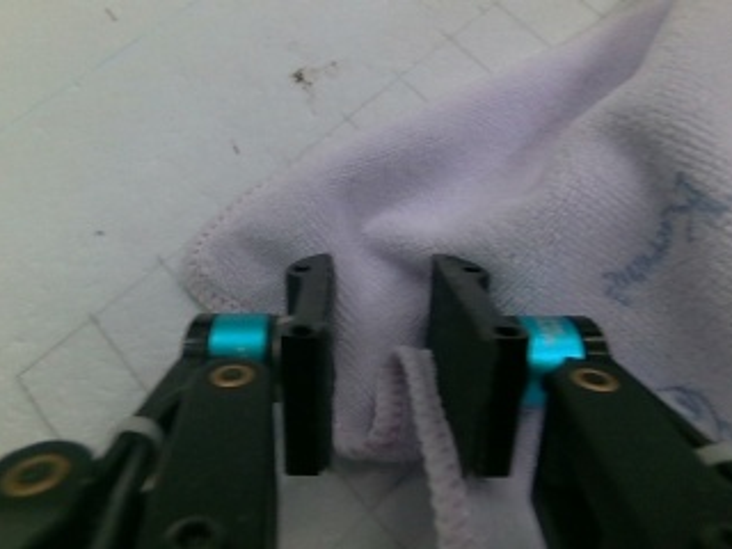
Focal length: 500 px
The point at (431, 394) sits 8.8 centimeters from the camera.
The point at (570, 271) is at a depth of 9.7 centimeters.
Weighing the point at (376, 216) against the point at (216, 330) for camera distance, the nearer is the point at (216, 330).
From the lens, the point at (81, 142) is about 12.1 centimeters away.
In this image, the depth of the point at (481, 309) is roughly 7.9 centimeters.
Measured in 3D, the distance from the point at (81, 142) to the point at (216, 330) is 7.6 centimeters.
